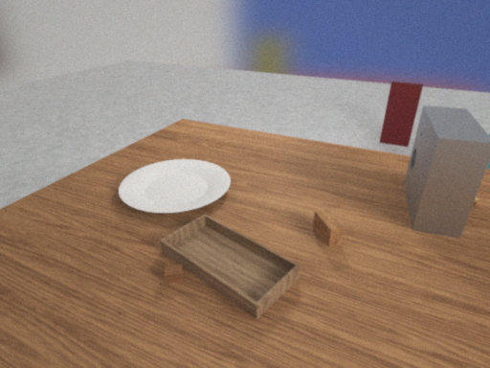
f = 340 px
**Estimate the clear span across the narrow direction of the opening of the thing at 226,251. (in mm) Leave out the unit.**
91

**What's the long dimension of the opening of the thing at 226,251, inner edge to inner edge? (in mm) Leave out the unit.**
195

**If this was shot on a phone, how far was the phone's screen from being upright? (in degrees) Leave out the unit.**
29

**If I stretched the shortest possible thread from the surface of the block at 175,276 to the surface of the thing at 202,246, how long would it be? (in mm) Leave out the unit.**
8

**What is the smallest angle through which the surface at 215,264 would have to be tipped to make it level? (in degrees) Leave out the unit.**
0

